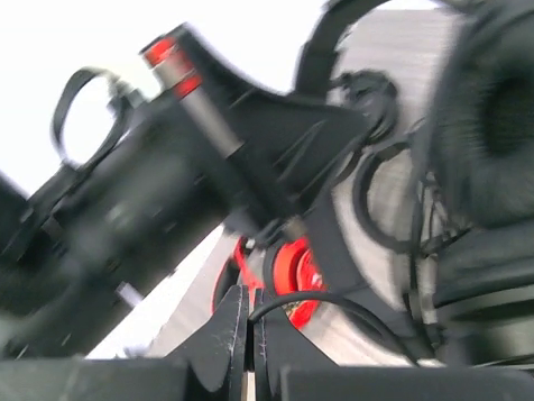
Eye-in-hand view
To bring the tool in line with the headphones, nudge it right.
